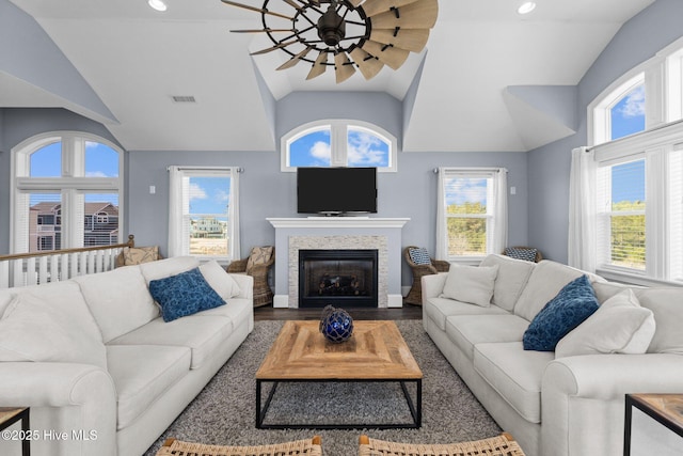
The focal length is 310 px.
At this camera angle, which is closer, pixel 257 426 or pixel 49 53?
pixel 257 426

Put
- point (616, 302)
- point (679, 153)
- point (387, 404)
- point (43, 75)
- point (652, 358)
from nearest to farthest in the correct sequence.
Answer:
point (652, 358)
point (616, 302)
point (387, 404)
point (679, 153)
point (43, 75)

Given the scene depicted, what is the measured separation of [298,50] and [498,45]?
2.45 meters

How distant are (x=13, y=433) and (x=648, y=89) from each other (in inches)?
211

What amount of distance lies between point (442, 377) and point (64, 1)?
512 cm

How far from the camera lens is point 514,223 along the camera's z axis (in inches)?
206

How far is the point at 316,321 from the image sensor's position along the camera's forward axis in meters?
2.80

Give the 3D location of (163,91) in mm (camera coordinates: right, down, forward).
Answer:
(-2411, -1854, 4172)

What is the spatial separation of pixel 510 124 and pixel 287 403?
4.85m

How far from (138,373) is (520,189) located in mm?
5657

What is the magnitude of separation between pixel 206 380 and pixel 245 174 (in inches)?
140

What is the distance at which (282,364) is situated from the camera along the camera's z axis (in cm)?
192

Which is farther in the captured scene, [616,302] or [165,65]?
[165,65]

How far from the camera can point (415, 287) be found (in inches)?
189

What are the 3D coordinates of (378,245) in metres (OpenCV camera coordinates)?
(0.56, 0.26, 4.71)

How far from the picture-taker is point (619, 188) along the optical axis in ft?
11.9

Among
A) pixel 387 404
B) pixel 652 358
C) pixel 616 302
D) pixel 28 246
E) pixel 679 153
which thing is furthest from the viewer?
pixel 28 246

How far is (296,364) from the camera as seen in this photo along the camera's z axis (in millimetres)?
1915

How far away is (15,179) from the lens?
5.19 meters

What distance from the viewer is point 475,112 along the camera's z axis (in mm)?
4574

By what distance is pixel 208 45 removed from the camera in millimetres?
3643

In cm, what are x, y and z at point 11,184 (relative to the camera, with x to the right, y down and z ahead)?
(-556, -74, 517)

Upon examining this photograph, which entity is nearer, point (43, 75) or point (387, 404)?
point (387, 404)
